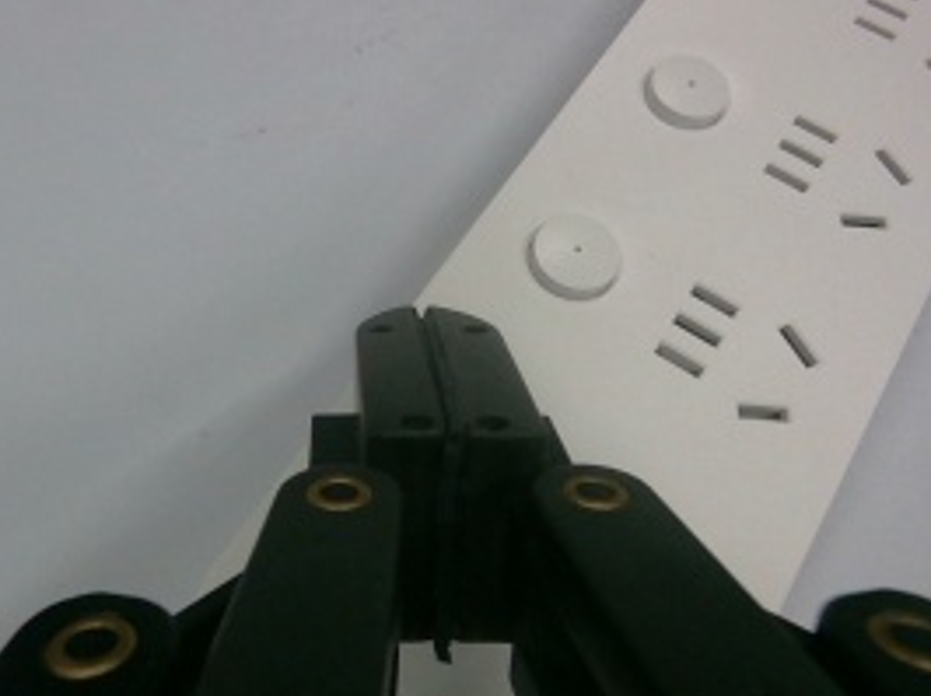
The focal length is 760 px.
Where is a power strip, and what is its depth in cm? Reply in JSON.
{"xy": [743, 218], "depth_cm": 12.9}
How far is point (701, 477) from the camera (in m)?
0.112
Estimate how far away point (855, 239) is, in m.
0.128
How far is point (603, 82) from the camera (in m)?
0.139
